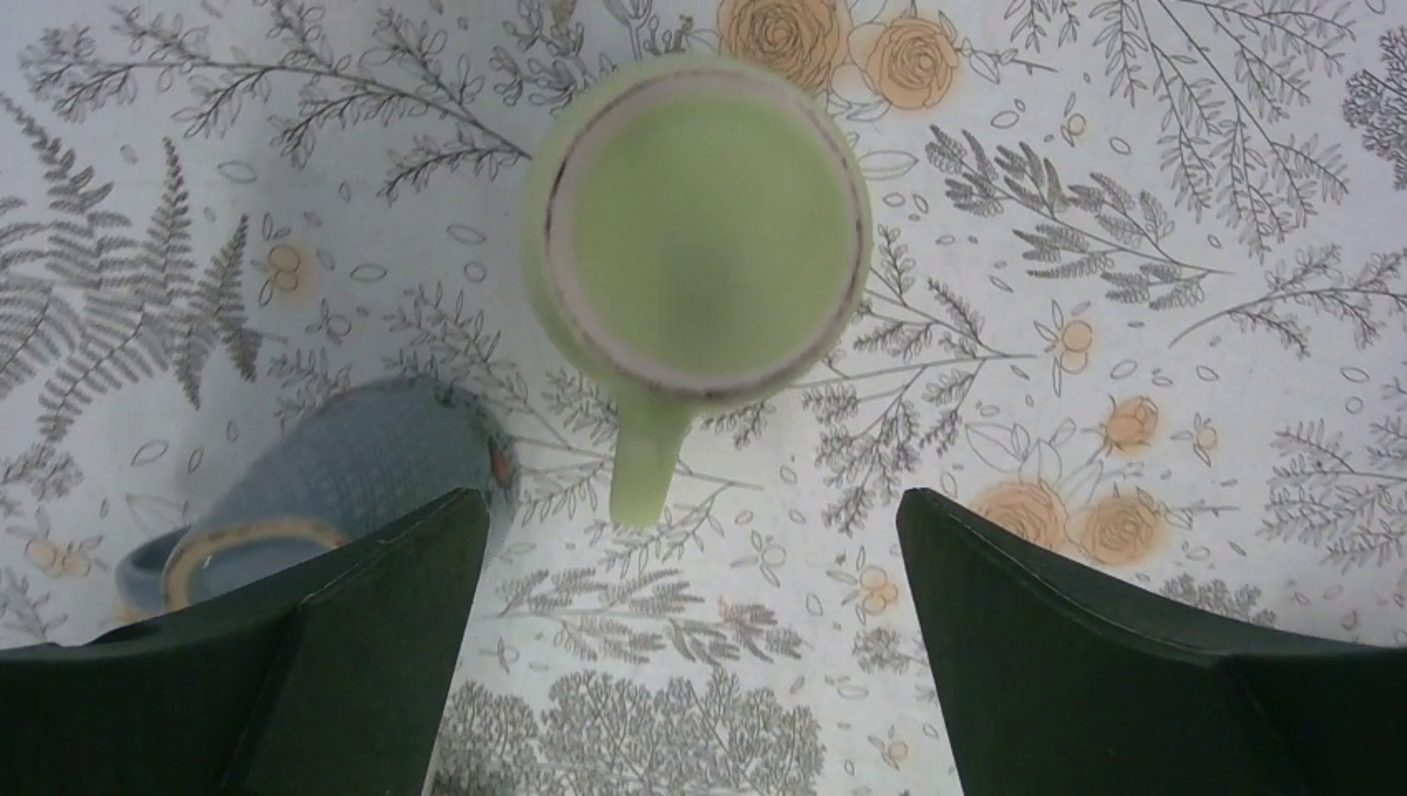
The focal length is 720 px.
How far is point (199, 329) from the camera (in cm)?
21.4
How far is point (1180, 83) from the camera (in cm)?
22.2
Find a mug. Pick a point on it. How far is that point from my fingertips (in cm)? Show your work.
Where the fingertips would meet: at (696, 495), depth ~ 14.9 cm
Mug: at (696, 198), depth ~ 12.0 cm
Ahead = object depth - fingertip depth = 12.0 - 14.9 = -2.9 cm
Right of the fingertips ~ 0.0 cm
Down from the fingertips ~ -5.4 cm
Total distance = sqrt(ahead**2 + right**2 + down**2) = sqrt((-2.9)**2 + 0.0**2 + (-5.4)**2) = 6.1 cm
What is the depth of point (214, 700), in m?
0.065
